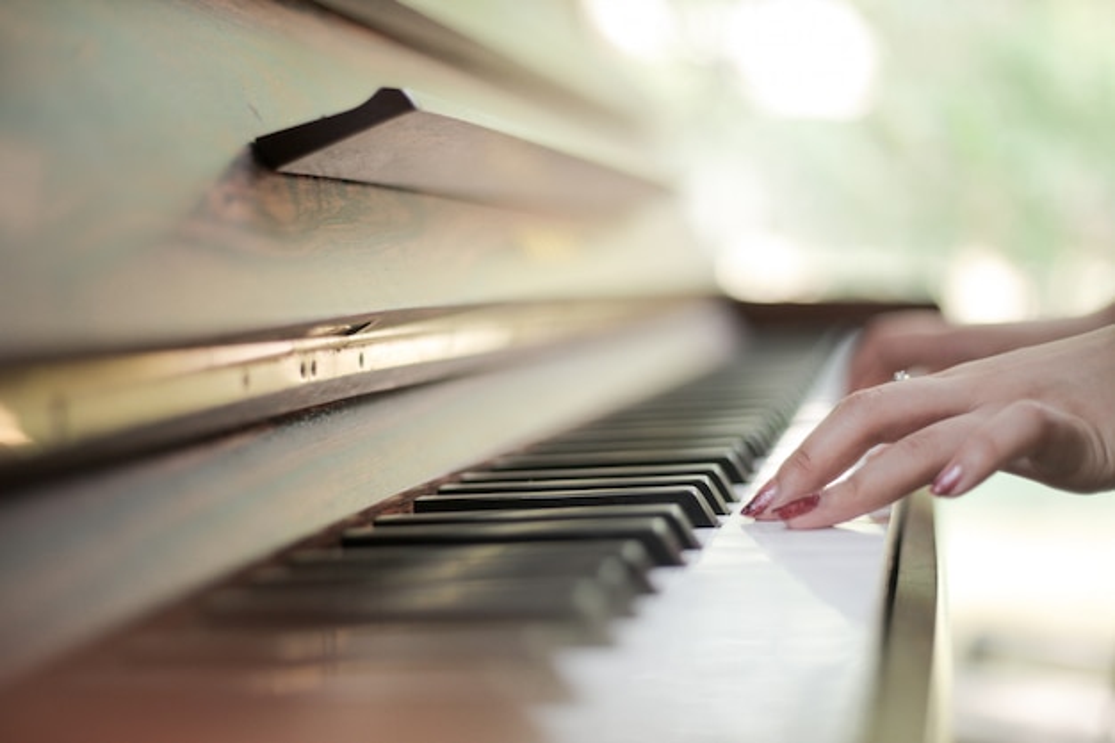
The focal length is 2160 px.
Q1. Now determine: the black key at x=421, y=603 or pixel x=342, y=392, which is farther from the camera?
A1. pixel x=342, y=392

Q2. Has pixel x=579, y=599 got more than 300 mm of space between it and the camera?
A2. yes

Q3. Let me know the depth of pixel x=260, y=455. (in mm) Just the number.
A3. 544

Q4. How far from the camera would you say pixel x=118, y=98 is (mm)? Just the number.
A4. 520

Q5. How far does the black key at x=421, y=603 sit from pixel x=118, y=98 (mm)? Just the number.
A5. 146

